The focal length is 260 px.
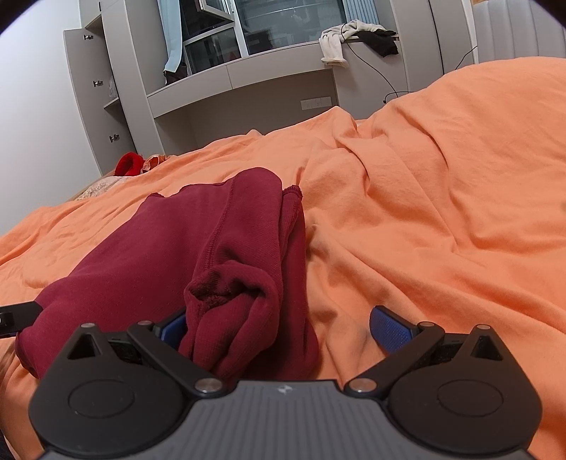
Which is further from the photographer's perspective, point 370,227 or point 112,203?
point 112,203

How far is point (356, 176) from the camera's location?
269mm

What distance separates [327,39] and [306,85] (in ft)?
2.227

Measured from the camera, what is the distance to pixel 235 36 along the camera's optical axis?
1.814 m

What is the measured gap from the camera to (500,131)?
0.718ft

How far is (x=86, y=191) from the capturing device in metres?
0.919

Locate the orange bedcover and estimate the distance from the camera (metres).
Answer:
(424, 212), 0.221 metres

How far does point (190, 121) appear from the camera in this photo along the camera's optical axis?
85.46 inches

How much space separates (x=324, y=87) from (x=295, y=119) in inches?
15.28

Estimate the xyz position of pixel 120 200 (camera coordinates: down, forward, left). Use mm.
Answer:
(-110, 516, 388)

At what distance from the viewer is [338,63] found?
1.300 metres

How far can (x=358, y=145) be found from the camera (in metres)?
0.299

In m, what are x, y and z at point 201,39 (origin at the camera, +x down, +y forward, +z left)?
(-1.984, 1.824, 0.826)

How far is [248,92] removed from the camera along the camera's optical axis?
6.507 ft

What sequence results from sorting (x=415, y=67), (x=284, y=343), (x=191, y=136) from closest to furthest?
(x=284, y=343) → (x=415, y=67) → (x=191, y=136)

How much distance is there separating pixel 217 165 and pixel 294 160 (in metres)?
0.210

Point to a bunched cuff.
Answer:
[230, 294]

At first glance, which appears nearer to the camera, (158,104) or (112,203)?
(112,203)

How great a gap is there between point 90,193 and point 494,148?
1.297 m
